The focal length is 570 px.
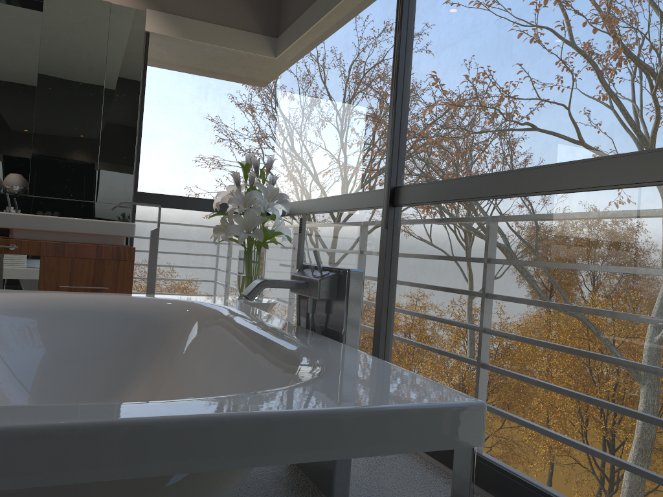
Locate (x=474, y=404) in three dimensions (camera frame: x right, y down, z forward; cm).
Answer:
(27, 30, 106)

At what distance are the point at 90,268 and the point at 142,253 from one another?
289 centimetres

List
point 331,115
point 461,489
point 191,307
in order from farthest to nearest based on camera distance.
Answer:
point 331,115 > point 191,307 > point 461,489

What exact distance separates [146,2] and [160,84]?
268 cm

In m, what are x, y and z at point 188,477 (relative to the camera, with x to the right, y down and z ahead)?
(-0.27, 0.44, 1.08)

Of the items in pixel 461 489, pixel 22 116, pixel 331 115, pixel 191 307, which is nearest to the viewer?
pixel 461 489

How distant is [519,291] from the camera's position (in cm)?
306

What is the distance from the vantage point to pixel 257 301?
298cm

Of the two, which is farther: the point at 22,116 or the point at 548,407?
the point at 548,407

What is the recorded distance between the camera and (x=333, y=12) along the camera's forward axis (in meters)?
7.64

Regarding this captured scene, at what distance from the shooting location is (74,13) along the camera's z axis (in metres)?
3.71

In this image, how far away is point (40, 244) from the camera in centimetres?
325

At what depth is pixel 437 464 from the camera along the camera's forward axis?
2140 mm

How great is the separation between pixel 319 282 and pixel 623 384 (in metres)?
32.3

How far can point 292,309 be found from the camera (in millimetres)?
7581

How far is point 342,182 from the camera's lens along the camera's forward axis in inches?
832

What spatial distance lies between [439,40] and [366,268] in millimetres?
1722

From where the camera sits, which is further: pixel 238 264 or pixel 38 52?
pixel 38 52

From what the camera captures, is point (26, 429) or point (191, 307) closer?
point (26, 429)

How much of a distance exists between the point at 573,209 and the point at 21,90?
11.5 feet

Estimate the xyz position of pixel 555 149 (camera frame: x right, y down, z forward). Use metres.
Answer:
(1.22, -0.51, 3.14)

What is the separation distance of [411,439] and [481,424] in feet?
0.50

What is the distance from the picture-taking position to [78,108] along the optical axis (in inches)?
147
